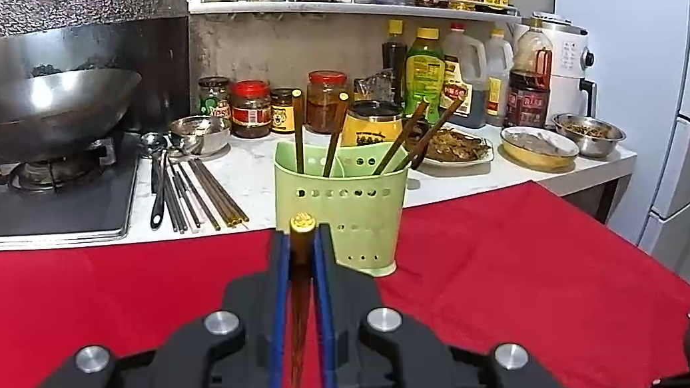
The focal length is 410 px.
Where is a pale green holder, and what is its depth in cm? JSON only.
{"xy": [361, 205], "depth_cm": 41.2}
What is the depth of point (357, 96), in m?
0.96
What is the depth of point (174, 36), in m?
0.82
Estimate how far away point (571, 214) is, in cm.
54.8
